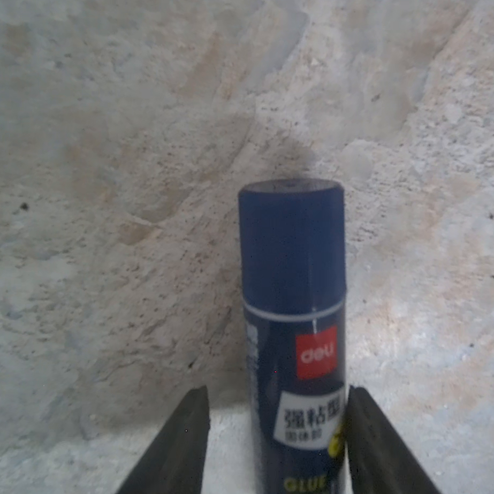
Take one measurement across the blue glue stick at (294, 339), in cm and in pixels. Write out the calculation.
Actual size ≈ 2.3 cm
Edges: (247, 340), (345, 338)
Apparent size = √((345 - 247)² + (340 - 338)²) = 98 px
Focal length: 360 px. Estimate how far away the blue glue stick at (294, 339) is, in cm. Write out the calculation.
Depth = focal length × actual size / apparent size = 360 × 2.3 / 98 = 8.4 cm
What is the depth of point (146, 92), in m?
0.090
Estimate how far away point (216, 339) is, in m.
0.102
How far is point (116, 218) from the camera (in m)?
0.093
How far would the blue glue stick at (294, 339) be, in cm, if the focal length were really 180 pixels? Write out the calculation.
Depth = focal length × actual size / apparent size = 180 × 2.3 / 98 = 4.2 cm
